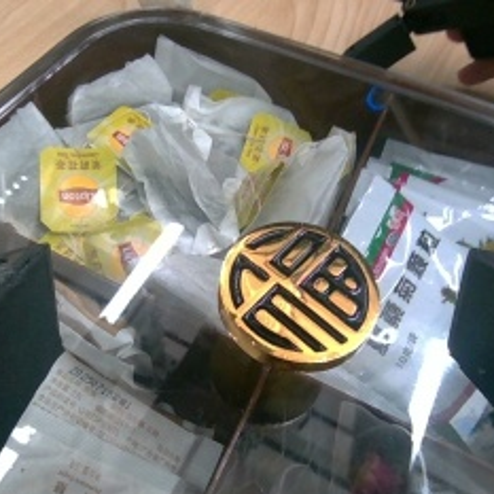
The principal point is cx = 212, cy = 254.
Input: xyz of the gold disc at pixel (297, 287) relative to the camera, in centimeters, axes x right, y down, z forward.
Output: (1.7, 0.7, 9.4)
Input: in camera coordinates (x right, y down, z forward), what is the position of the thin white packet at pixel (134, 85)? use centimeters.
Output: (-3.4, -7.4, 20.2)
